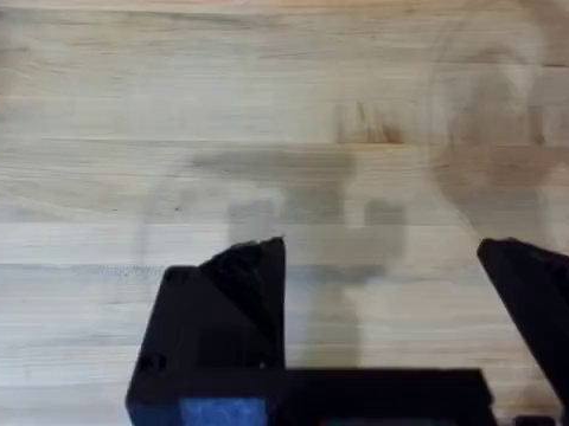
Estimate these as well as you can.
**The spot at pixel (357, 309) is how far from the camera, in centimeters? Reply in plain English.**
From where the picture was taken, the spot at pixel (357, 309) is about 49.5 cm away.

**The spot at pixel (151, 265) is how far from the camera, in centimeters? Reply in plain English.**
From where the picture was taken, the spot at pixel (151, 265) is about 48.4 cm away.

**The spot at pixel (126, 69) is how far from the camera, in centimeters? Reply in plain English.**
From where the picture was taken, the spot at pixel (126, 69) is about 47.2 cm away.

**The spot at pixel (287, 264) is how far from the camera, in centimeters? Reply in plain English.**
From where the picture was taken, the spot at pixel (287, 264) is about 48.9 cm away.

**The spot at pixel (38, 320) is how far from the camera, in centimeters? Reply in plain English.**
From where the picture was taken, the spot at pixel (38, 320) is about 48.3 cm away.

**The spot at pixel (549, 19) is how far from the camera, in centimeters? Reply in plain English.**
From where the picture was taken, the spot at pixel (549, 19) is about 48.5 cm away.

